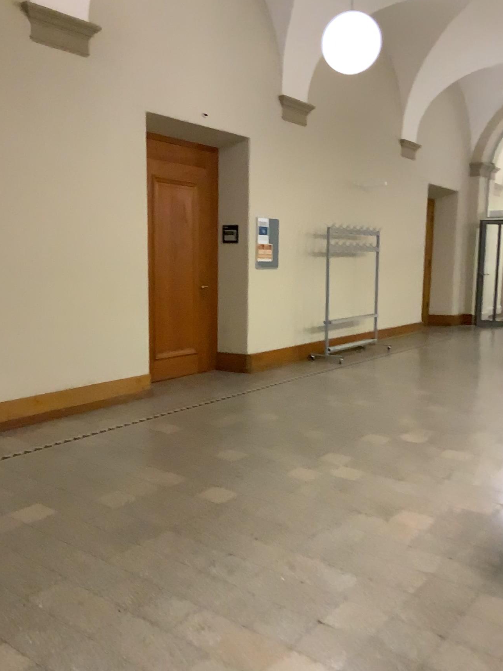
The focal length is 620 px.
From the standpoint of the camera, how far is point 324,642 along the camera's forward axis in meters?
2.18

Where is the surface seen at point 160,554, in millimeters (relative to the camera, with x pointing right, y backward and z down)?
(-409, -2787, 984)

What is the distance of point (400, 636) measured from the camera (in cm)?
222

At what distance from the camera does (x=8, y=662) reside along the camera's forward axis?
203cm

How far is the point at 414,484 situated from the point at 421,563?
0.97 metres

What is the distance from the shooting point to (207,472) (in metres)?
3.84

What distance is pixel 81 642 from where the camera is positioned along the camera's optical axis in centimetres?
215

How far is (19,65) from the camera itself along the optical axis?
4.72 meters

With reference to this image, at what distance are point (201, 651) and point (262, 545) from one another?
813mm

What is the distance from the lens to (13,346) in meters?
4.86

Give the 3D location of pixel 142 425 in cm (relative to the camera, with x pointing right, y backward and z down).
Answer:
(-85, -487, 71)

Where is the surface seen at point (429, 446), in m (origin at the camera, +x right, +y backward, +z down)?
(1.25, -4.37, 0.78)

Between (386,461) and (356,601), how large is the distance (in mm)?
1723

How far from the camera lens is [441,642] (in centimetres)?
218

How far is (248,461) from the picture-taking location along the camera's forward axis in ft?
13.3

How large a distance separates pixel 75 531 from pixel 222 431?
186 cm
